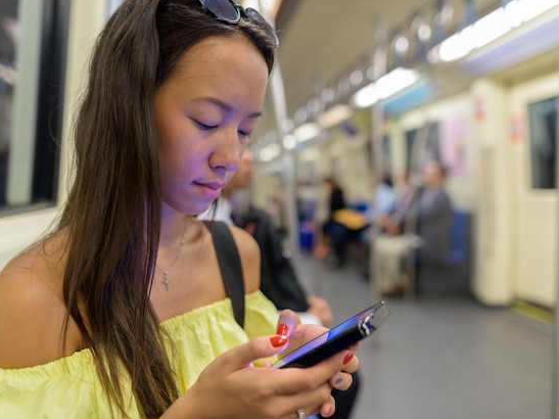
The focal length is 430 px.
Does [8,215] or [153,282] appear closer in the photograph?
[153,282]

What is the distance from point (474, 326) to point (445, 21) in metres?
2.48

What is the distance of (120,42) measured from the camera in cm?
62

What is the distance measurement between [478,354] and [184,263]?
2867mm

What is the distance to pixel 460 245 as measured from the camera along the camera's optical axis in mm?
4698

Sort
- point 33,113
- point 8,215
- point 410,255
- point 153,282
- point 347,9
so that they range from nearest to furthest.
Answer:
1. point 153,282
2. point 8,215
3. point 33,113
4. point 347,9
5. point 410,255

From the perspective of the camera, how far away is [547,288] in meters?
3.88

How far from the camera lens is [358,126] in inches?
258

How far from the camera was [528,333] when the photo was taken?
344 centimetres

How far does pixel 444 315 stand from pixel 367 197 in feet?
11.6

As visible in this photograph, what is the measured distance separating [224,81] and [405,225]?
15.6 ft

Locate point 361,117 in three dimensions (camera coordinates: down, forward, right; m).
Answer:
(-1.36, 6.33, 1.20)

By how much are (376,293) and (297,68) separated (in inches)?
127

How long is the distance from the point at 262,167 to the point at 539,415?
2442mm

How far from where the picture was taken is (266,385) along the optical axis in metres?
0.46

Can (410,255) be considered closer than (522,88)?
No

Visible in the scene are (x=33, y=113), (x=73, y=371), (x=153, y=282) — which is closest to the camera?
(x=73, y=371)

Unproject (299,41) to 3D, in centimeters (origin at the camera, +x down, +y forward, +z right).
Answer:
(-191, 485, 23)

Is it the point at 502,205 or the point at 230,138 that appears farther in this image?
the point at 502,205

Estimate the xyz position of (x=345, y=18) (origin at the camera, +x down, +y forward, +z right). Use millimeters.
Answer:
(-1864, 4194, 648)

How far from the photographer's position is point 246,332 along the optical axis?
910 millimetres

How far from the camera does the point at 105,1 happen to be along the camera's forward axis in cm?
157

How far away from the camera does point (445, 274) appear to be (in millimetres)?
4905
